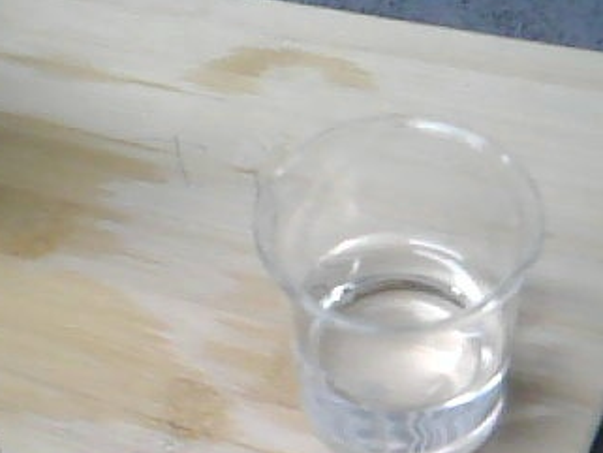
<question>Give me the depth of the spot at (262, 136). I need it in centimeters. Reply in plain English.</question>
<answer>The camera is separated from the spot at (262, 136) by 25.7 cm.</answer>
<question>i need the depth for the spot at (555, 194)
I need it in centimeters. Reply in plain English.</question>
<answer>The distance from the camera to the spot at (555, 194) is 23.4 cm.</answer>
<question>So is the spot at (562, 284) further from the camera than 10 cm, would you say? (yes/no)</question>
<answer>Yes</answer>
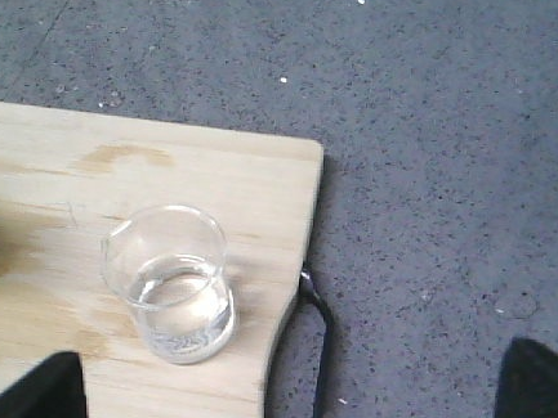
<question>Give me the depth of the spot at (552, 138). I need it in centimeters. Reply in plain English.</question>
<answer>The camera is separated from the spot at (552, 138) by 38.2 cm.</answer>
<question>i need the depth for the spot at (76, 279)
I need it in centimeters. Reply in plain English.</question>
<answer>The distance from the camera to the spot at (76, 279) is 31.4 cm.</answer>
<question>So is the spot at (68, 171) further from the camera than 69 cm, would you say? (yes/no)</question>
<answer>No</answer>
